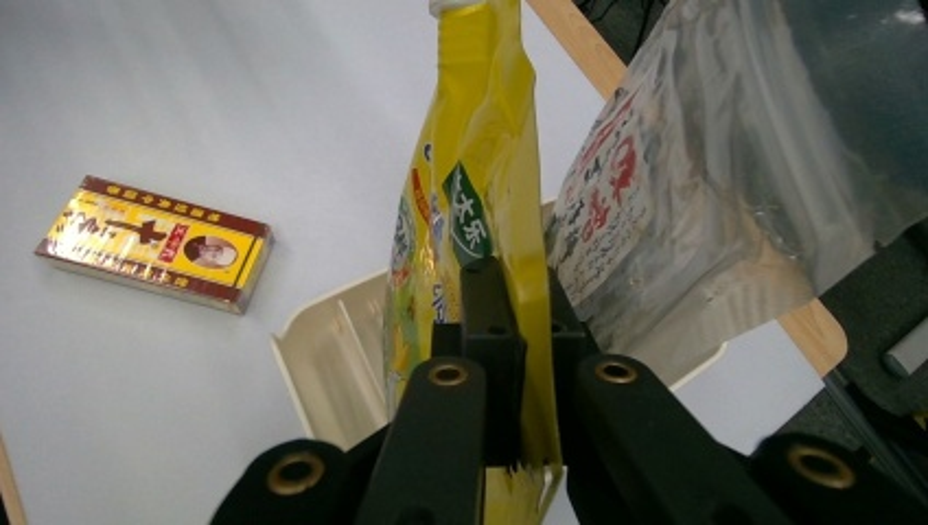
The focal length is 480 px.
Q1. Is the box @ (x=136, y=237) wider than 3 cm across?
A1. Yep.

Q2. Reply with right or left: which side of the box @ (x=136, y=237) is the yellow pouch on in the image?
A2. Right.

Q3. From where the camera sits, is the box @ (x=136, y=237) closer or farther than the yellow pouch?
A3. Farther.

